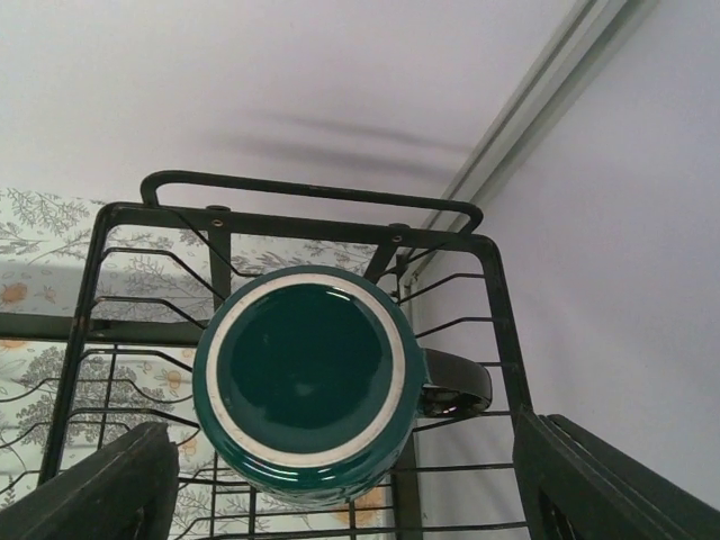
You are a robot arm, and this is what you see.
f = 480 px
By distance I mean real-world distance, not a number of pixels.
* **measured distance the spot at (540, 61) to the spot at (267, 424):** 12 in.
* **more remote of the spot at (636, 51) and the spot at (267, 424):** The spot at (636, 51).
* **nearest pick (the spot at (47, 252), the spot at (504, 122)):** The spot at (504, 122).
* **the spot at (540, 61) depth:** 13 in.
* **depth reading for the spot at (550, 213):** 14 in.
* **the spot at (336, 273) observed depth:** 7 in.
